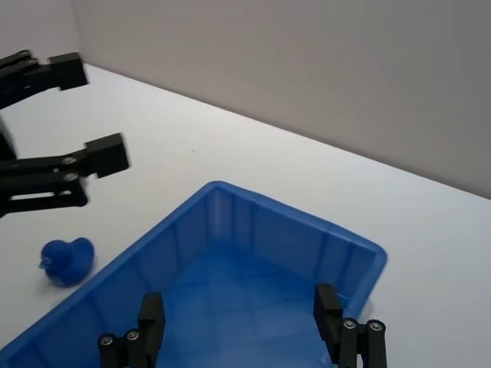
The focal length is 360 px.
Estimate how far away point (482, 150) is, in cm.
44.1
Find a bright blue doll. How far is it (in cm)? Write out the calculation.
Location: (68, 258)
Edge pixels: (65, 241), (70, 286)
Apparent size = sqrt((70 - 65)^2 + (286 - 241)^2) = 45 px
Real size ≈ 4.5 cm
Depth = focal length * real size / apparent size = 360 * 4.5 / 45 = 36.0 cm
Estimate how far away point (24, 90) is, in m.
0.207
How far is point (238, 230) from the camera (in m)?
0.375
